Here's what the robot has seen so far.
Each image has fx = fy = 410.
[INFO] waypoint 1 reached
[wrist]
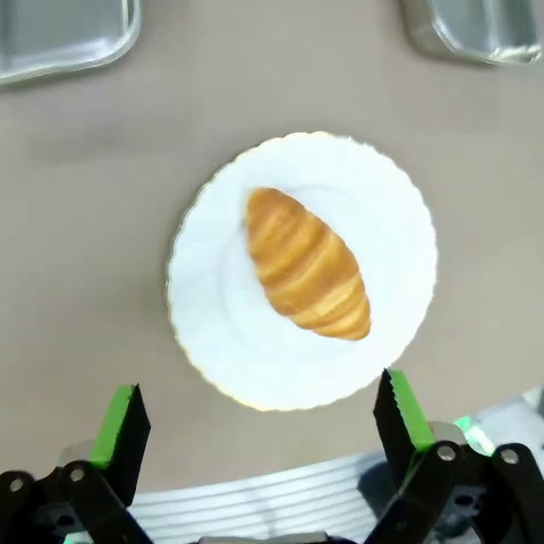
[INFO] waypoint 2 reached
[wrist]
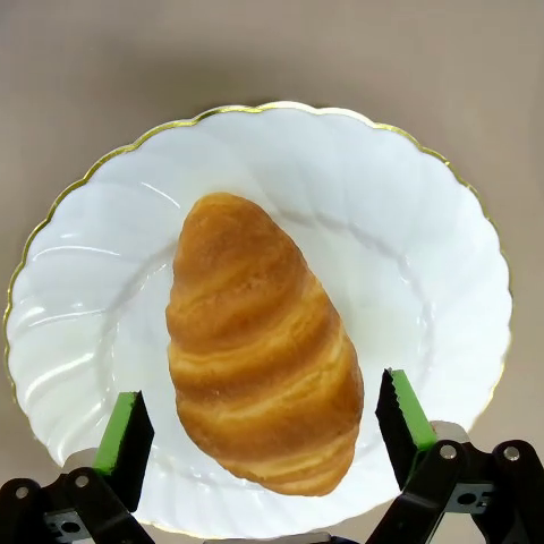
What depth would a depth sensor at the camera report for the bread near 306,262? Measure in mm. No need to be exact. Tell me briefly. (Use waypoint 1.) 274mm.
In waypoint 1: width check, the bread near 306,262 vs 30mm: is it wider Yes.
